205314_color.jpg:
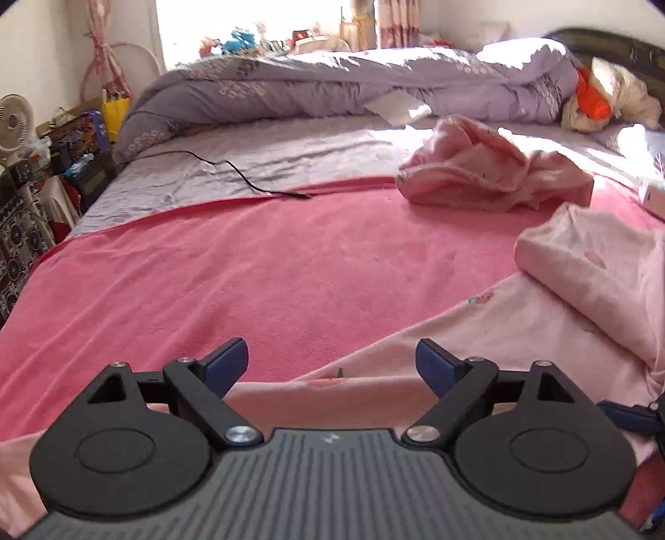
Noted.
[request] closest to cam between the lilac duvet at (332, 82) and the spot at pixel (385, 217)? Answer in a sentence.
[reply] From the camera's viewpoint, the closer of the lilac duvet at (332, 82) and the spot at pixel (385, 217) is the spot at pixel (385, 217).
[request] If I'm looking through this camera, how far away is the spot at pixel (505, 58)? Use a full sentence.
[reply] The distance from the camera to the spot at pixel (505, 58) comes out to 83.8 cm.
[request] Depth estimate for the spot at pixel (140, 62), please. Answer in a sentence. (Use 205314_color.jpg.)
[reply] From where the picture was taken, the spot at pixel (140, 62) is about 158.0 cm away.
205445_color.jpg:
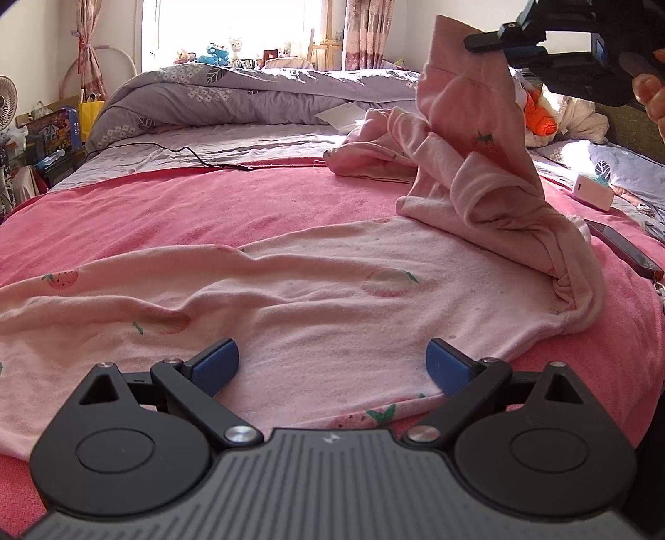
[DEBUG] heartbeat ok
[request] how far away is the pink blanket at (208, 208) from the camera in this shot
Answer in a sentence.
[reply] The camera depth at the pink blanket at (208, 208) is 31.9 cm.
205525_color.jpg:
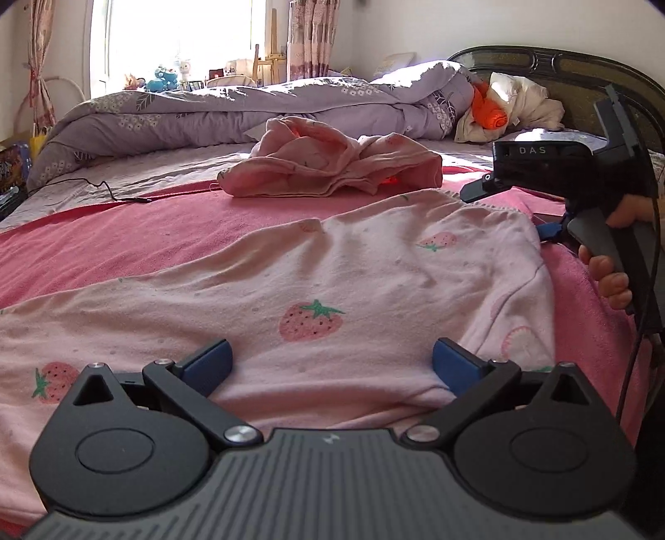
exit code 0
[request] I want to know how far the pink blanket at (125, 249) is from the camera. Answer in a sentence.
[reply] The pink blanket at (125, 249) has a depth from the camera of 24.9 cm.
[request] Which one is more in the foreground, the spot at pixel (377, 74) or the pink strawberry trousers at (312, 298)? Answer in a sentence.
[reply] Of the two, the spot at pixel (377, 74) and the pink strawberry trousers at (312, 298), the one nearest the camera is the pink strawberry trousers at (312, 298).
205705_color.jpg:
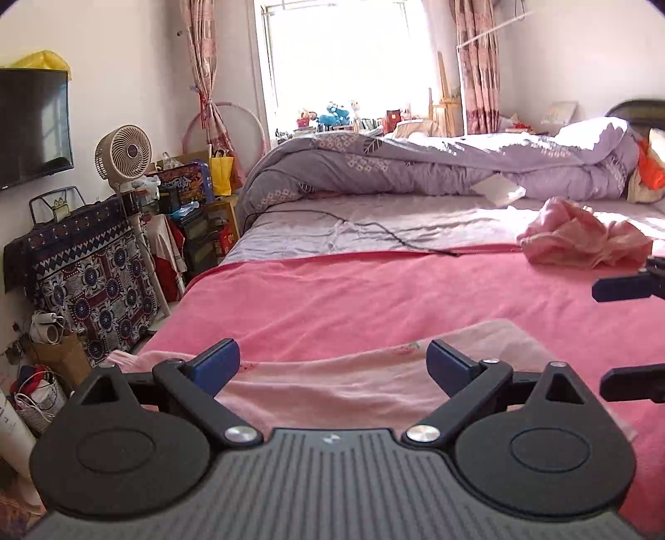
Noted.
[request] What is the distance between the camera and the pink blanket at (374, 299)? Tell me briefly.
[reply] The depth of the pink blanket at (374, 299) is 40.4 cm.
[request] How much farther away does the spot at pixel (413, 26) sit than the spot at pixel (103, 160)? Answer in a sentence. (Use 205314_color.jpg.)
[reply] Measured from the camera, the spot at pixel (413, 26) sits behind the spot at pixel (103, 160) by 22.3 cm.
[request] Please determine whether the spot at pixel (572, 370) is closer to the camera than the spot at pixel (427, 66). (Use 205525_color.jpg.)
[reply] yes
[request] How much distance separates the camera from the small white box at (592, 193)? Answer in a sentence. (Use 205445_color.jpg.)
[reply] The distance from the camera to the small white box at (592, 193) comes out to 48.7 cm.
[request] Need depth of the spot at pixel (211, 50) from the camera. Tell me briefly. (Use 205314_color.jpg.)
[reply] The depth of the spot at pixel (211, 50) is 217.3 cm.
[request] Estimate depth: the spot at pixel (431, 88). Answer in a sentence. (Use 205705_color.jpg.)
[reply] In camera coordinates, the spot at pixel (431, 88) has a depth of 217.8 cm.
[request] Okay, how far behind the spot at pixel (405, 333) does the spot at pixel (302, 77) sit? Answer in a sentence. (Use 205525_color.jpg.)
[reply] From the viewpoint, the spot at pixel (302, 77) is farther than the spot at pixel (405, 333) by approximately 183.5 cm.
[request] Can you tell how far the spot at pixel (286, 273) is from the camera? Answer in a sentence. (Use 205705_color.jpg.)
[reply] From where the picture was taken, the spot at pixel (286, 273) is about 50.8 cm away.
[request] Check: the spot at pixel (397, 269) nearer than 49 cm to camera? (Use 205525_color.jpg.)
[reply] yes
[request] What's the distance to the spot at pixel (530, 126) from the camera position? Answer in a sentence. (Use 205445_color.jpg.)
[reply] The estimated depth of the spot at pixel (530, 126) from the camera is 102.5 cm.
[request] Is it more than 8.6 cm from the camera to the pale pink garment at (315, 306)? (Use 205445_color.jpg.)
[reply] yes
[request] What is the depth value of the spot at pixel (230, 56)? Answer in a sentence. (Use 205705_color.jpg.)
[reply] The spot at pixel (230, 56) appears at a camera distance of 203.2 cm.
